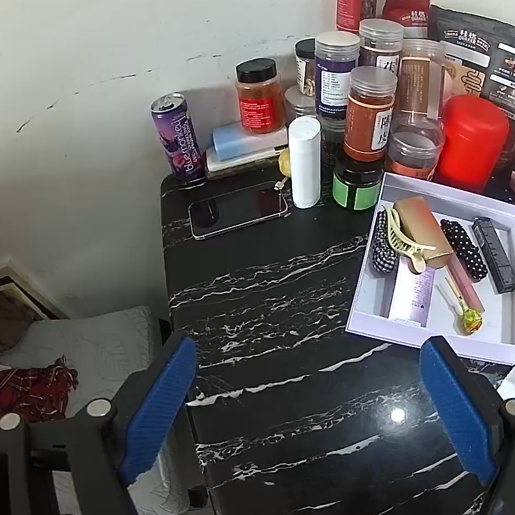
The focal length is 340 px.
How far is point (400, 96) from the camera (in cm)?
40.6
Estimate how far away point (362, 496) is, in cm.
28.1
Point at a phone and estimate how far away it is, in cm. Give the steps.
Pixel: (248, 206)
Edges: (190, 223), (282, 195)
Size in pixels = sqrt((282 - 190)^2 + (223 - 195)^2) = 96 px
Physical size ≈ 14.5 cm
Depth = focal length * physical size / size in pixels = 340 * 14.5 / 96 = 51.4 cm
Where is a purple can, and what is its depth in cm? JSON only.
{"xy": [171, 118], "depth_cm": 44.5}
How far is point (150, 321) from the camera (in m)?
0.719
